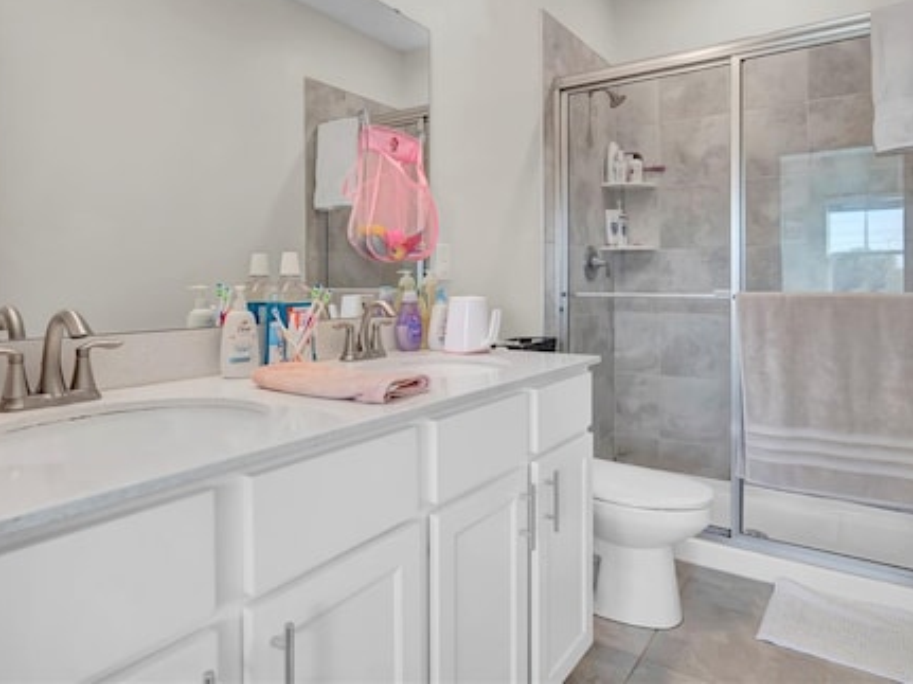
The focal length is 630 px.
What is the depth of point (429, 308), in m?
1.956
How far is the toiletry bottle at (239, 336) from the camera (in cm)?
132.9
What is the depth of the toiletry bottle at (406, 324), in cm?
185.2
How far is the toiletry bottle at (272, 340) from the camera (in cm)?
143.8
